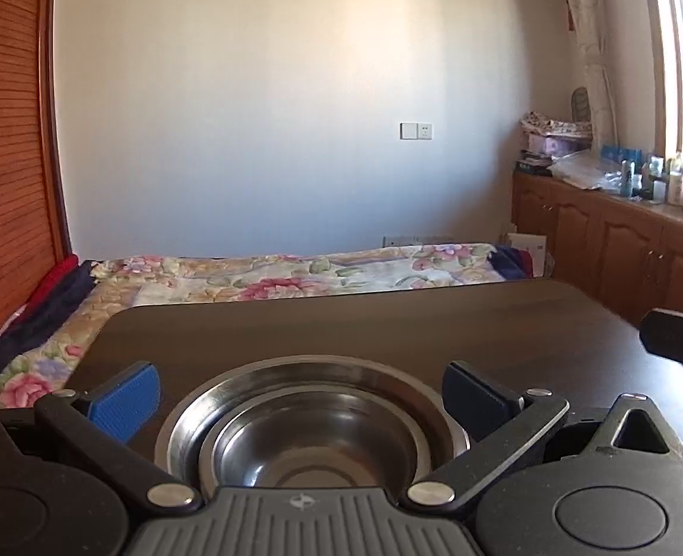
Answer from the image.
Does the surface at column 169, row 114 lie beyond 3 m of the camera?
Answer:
nope
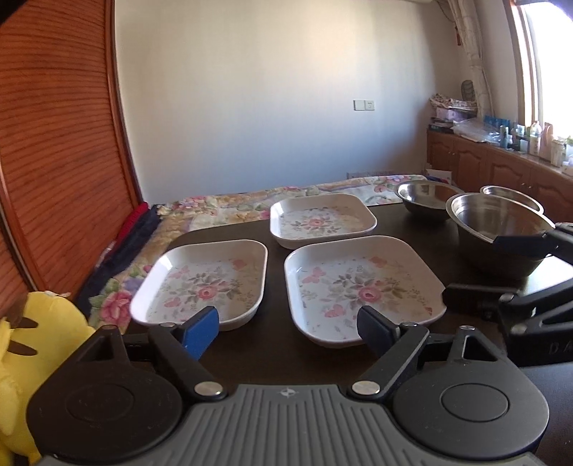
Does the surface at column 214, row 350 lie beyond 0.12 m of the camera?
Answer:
yep
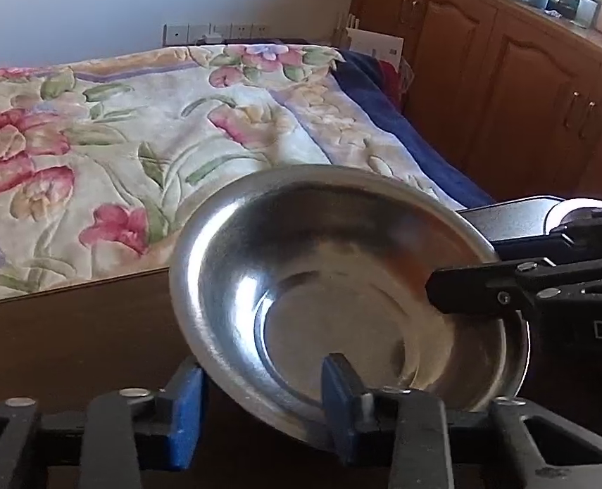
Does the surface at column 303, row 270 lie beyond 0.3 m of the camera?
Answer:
nope
